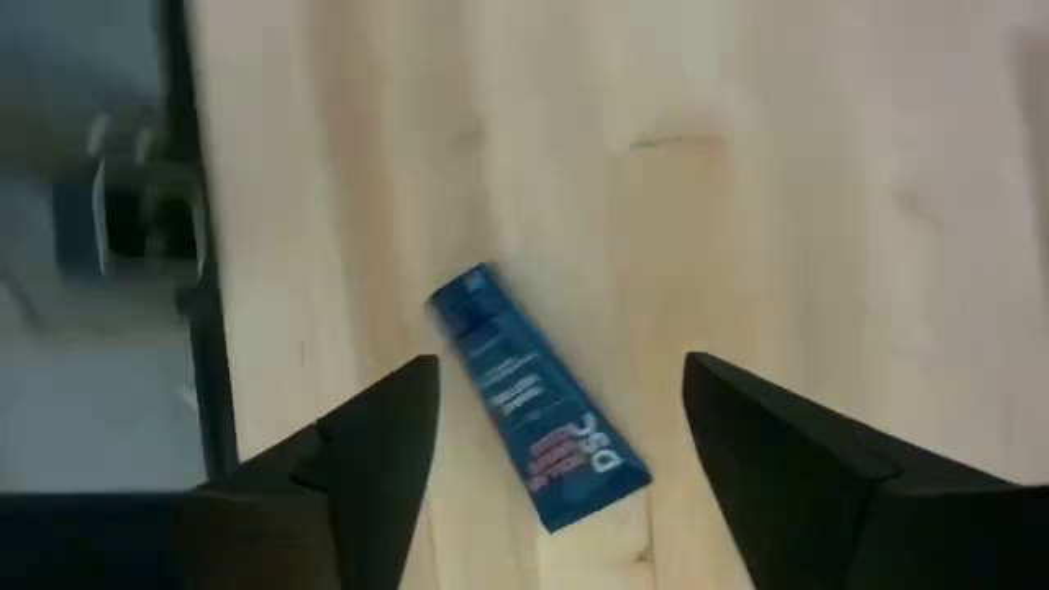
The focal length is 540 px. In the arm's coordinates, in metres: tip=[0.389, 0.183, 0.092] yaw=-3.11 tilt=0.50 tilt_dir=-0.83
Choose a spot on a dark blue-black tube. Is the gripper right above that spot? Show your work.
Dark blue-black tube: pixel (533, 417)
Where the gripper would land: (637, 348)
Gap right in the image: about -0.035 m
Gap up in the image: about -0.025 m
Image right, in the arm's axes = (cos(yaw), sin(yaw)) = (cos(-3.11), sin(-3.11)) = (-1.000, -0.032)
Image up, in the arm's axes = (-sin(yaw), cos(yaw)) = (0.032, -1.000)
Move = gap right * image right + gap up * image up = -0.035 * (-1.000, -0.032) + (-0.025) * (0.032, -1.000) = (0.034, 0.026) m
Target = tip + move = (0.389, 0.183) + (0.034, 0.026) = (0.423, 0.209) m
Distance to move = sqrt(0.034^2 + 0.026^2) = 0.043 m
Lined up (within 0.02 m)? 0.043 >= 0.02, so no
